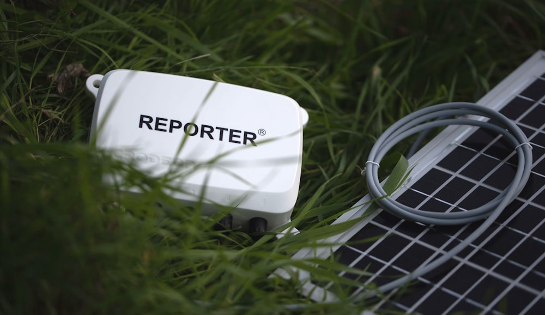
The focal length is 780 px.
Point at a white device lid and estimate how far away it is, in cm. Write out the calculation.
Location: (207, 135)
Endpoints: (88, 89), (299, 174)
Span in the image = √((299 − 88)² + (174 − 89)²) = 227 px
Real span ≈ 17.7 cm
Distance from the camera = focal length × real span ÷ span in the image = 780 × 17.7 ÷ 227 = 60.8 cm
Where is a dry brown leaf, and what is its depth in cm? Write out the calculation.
Location: (68, 77)
Endpoints: (55, 84), (85, 68)
Span in the image = √((85 − 55)² + (84 − 68)²) = 34 px
Real span ≈ 3.0 cm
Distance from the camera = focal length × real span ÷ span in the image = 780 × 3.0 ÷ 34 = 68.8 cm
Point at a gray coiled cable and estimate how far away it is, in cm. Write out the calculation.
Location: (446, 218)
Endpoints: (359, 297), (494, 110)
Span in the image = √((494 − 359)² + (297 − 110)²) = 231 px
Real span ≈ 18.4 cm
Distance from the camera = focal length × real span ÷ span in the image = 780 × 18.4 ÷ 231 = 62.1 cm
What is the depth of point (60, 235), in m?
0.49
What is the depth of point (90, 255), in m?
0.50
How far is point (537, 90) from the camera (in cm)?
69.4
